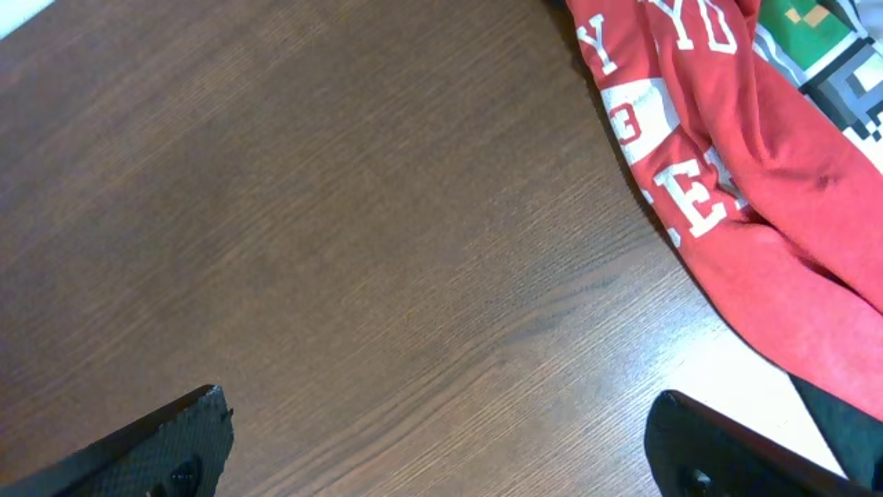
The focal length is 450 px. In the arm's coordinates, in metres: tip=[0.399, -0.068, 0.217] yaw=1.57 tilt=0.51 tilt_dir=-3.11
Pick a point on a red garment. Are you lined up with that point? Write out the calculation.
Red garment: pixel (782, 253)
Spot straight below the gripper: (444, 322)
Gap right in the picture ≈ 0.226 m
Gap up in the picture ≈ 0.049 m
Picture right, in the arm's axes = (cos(yaw), sin(yaw)) = (cos(1.57), sin(1.57)) = (0.001, 1.000)
Picture up, in the arm's axes = (-sin(yaw), cos(yaw)) = (-1.000, 0.001)
Move = gap right × picture right + gap up × picture up = 0.226 × (0.001, 1.000) + 0.049 × (-1.000, 0.001) = (-0.049, 0.226) m
Target = tip + move = (0.399, -0.068) + (-0.049, 0.226) = (0.350, 0.158) m
Length of the move = √((-0.049)² + 0.226²) = 0.231 m
Lined up (within 0.02 m)? 0.231 ≥ 0.02, so no
